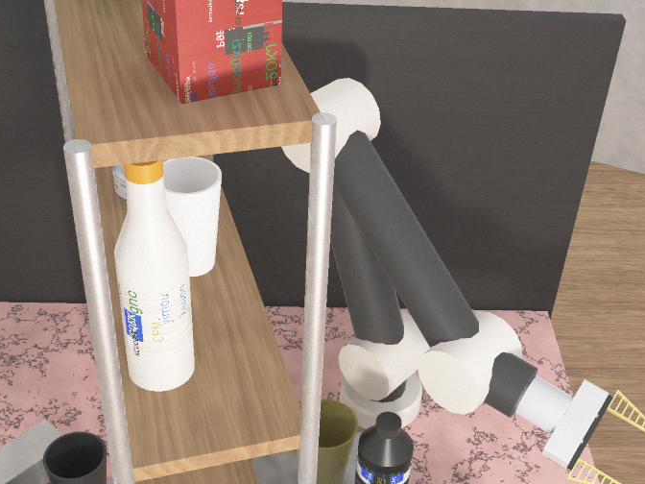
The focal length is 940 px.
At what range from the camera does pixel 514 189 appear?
1.326 m

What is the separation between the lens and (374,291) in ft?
3.821

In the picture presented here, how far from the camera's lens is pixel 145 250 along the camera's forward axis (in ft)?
2.492

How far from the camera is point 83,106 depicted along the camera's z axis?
62.6 centimetres

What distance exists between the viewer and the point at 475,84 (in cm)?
122.2

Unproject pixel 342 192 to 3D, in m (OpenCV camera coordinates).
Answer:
(0.023, -0.057, 1.090)

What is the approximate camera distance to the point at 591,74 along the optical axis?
121.6 cm

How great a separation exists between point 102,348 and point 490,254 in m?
0.825

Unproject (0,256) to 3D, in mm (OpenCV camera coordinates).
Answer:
(-468, 22, 1384)

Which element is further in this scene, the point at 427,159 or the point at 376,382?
the point at 427,159

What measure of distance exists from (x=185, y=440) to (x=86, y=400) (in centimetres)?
51.5

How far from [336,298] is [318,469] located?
0.360m

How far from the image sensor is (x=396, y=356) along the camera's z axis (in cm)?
119.3

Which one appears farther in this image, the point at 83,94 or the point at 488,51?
the point at 488,51

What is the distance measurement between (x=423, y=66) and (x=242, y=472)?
0.559m

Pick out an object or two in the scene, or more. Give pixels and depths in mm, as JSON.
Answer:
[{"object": "cup", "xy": [195, 206], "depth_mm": 914}, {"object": "bottle", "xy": [384, 452], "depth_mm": 1089}]

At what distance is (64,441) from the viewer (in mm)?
1103

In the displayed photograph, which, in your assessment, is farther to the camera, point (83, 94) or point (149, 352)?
point (149, 352)
